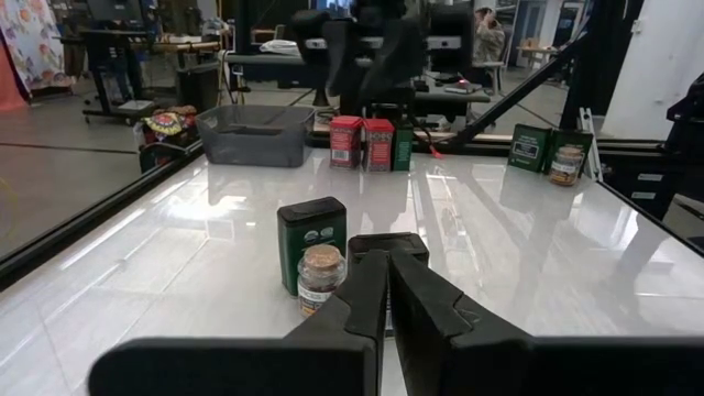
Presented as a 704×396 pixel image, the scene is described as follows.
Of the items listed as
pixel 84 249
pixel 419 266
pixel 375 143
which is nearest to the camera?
pixel 419 266

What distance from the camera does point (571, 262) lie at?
40.1 centimetres

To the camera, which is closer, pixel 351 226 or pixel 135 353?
pixel 135 353

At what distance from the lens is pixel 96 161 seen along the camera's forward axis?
291.5cm

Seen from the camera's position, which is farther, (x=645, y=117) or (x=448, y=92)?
(x=645, y=117)

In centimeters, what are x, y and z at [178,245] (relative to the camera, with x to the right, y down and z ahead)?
(-20.2, 5.1, 40.5)

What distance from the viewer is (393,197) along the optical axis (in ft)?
1.771

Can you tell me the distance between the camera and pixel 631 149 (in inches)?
28.80

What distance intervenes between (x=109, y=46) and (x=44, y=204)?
6.830 feet

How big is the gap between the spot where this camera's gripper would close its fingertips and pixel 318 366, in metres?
0.075

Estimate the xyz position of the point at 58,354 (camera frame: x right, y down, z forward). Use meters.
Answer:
(-0.226, 0.117, 0.268)

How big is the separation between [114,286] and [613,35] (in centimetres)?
82.1

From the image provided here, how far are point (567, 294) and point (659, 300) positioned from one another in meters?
0.089

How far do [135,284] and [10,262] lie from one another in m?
0.125

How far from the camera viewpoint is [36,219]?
2.081 m

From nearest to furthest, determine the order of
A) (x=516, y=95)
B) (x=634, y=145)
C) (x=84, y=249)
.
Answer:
(x=84, y=249), (x=516, y=95), (x=634, y=145)

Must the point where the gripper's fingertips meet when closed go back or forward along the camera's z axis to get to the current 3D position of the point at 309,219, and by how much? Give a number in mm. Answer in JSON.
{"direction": "forward", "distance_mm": 200}

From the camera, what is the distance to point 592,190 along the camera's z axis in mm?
582

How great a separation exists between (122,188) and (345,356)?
571 millimetres

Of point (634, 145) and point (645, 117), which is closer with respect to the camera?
point (634, 145)

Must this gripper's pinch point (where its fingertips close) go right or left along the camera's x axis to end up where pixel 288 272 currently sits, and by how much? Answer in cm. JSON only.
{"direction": "left", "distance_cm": 7.0}

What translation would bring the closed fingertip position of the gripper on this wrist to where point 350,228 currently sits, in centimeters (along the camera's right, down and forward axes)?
(-1.6, 1.5, 34.4)

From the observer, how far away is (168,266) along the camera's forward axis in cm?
36.9

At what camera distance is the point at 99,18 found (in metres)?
3.400

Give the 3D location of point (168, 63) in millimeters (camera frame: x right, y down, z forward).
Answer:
(-2042, -1517, 3873)

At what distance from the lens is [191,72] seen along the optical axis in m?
3.310

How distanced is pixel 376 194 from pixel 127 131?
3.954 m
